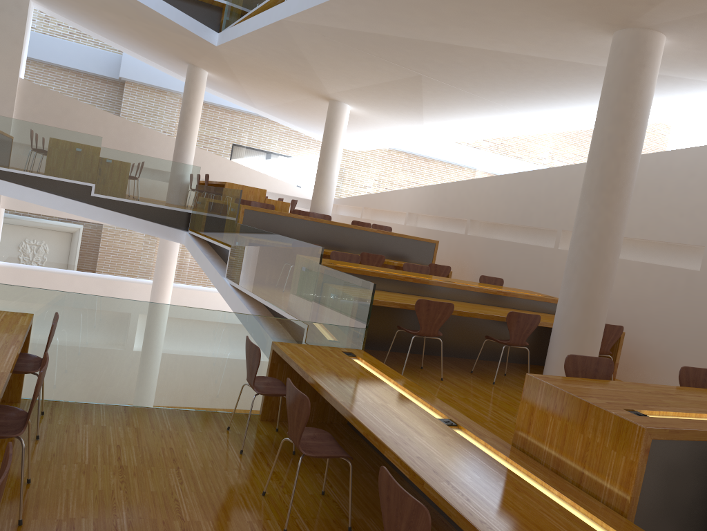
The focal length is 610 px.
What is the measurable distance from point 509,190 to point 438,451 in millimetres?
7130

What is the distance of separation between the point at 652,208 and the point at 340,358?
452 cm

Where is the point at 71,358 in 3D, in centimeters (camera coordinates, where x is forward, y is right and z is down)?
(426, -196, 65)

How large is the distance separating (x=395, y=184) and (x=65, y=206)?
6530mm

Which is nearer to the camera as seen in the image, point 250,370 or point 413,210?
point 250,370

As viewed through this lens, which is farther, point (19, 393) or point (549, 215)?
point (549, 215)

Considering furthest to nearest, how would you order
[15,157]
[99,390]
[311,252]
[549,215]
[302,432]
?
[15,157]
[549,215]
[311,252]
[99,390]
[302,432]

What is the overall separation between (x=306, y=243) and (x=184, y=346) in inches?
80.2

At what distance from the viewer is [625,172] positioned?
5.22 m

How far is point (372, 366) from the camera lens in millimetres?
4415

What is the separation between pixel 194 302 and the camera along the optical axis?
50.1 ft

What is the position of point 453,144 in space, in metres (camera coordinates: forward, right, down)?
(11.30, 1.85, -2.24)

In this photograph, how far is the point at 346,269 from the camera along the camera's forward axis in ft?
19.7

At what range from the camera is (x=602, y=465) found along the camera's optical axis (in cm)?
267

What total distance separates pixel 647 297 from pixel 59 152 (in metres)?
8.70

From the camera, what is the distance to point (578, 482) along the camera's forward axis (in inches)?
109

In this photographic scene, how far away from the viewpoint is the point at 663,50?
5554 mm

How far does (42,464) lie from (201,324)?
1467mm

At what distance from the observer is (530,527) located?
2.26 m

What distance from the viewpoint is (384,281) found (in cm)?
619

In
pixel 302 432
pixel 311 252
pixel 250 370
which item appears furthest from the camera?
pixel 311 252

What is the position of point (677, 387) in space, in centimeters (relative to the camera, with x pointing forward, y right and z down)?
(361, 191, 72)

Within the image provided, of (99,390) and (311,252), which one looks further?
(311,252)
